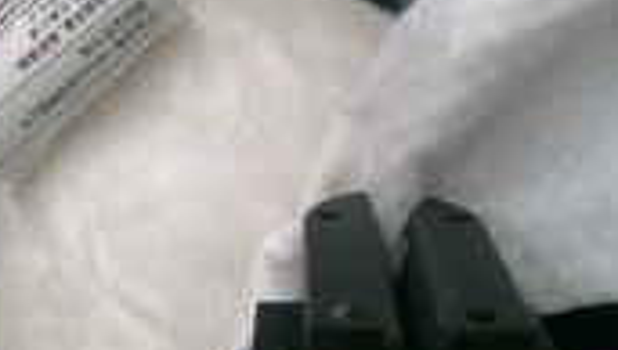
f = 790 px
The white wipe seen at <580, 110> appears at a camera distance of 5 inches.
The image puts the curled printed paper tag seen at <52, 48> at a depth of 6 inches.
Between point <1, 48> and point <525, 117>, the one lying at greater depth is point <1, 48>.
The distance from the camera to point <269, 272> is 4 inches.
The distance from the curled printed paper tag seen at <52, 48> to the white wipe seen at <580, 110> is 4 inches.
